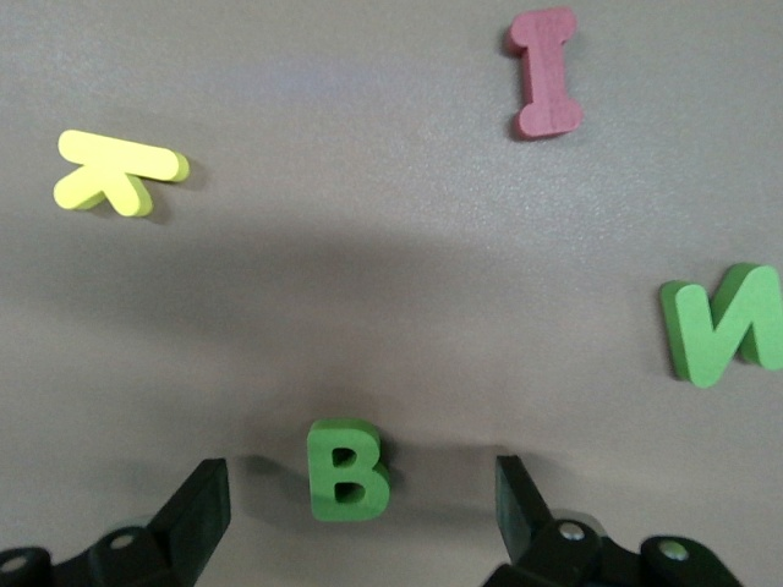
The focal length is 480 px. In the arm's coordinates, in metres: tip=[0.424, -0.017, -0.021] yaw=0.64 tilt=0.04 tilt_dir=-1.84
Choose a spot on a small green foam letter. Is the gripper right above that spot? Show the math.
Small green foam letter: at (349, 477)
Spot straight below the gripper: (362, 467)
Gap right in the picture ≈ -0.002 m
Gap up in the picture ≈ 0.007 m (measured in the arm's xy plane; from this camera angle, the point appears below the landing spot)
Picture right, in the arm's axes = (cos(yaw), sin(yaw)) = (cos(0.64), sin(0.64)) = (0.802, 0.597)
Picture up, in the arm's axes = (-sin(yaw), cos(yaw)) = (-0.597, 0.802)
Move = gap right · picture right + gap up · picture up = -0.002 · (0.802, 0.597) + 0.007 · (-0.597, 0.802) = (-0.006, 0.004) m
New position = tip + move = (0.424, -0.017) + (-0.006, 0.004) = (0.418, -0.013) m
Length of the move = √((-0.006)² + 0.004²) = 0.007 m
Lined up (within 0.02 m)? 0.007 < 0.02, so yes
